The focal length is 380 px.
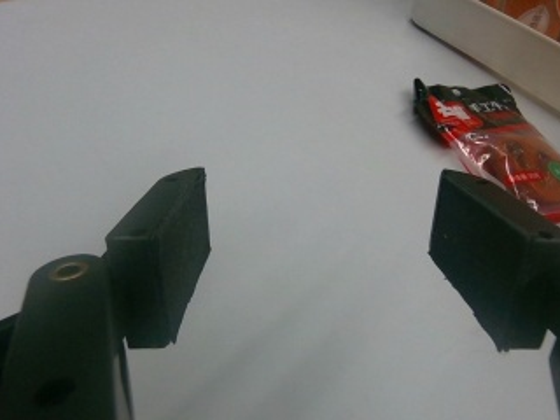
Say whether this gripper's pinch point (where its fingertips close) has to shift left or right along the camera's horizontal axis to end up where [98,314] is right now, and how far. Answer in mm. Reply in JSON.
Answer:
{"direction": "left", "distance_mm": 39}

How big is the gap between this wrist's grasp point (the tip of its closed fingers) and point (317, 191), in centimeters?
12.8

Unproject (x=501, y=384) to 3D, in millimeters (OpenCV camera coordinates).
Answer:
(108, 85, 179)

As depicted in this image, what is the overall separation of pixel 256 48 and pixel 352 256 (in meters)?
0.204

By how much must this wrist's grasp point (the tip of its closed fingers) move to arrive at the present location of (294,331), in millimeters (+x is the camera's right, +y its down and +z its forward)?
(-3, 62, 72)

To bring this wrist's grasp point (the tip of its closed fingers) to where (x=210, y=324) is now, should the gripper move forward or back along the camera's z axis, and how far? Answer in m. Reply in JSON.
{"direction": "forward", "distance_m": 0.068}

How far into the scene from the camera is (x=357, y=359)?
0.175 m

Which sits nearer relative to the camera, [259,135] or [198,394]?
[198,394]

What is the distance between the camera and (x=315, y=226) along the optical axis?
8.57 inches

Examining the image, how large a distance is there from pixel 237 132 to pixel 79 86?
0.108 metres

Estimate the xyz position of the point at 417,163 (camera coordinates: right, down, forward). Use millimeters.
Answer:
(98, -33, 265)

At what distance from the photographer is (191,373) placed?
0.161 meters

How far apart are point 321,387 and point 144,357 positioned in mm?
77

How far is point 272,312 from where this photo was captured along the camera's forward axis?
18.3 centimetres

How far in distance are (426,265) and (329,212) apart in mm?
63

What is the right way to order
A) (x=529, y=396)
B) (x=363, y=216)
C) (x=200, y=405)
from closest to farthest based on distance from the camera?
(x=200, y=405) → (x=529, y=396) → (x=363, y=216)

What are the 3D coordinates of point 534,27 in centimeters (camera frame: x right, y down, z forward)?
(23.1, -16.6, 33.2)

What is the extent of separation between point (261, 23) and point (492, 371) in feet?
1.056

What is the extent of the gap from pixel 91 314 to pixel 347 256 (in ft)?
0.529

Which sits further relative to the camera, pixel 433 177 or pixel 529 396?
pixel 433 177

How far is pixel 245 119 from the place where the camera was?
0.263 meters

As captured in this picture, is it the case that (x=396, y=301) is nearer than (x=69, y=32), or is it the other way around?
(x=396, y=301)

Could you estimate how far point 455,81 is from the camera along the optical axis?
34.2cm

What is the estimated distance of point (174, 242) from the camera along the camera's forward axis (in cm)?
8.3

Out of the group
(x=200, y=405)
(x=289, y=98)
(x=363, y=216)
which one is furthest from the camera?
(x=289, y=98)

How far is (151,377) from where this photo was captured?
0.158m

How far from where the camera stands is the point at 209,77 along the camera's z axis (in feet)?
0.930
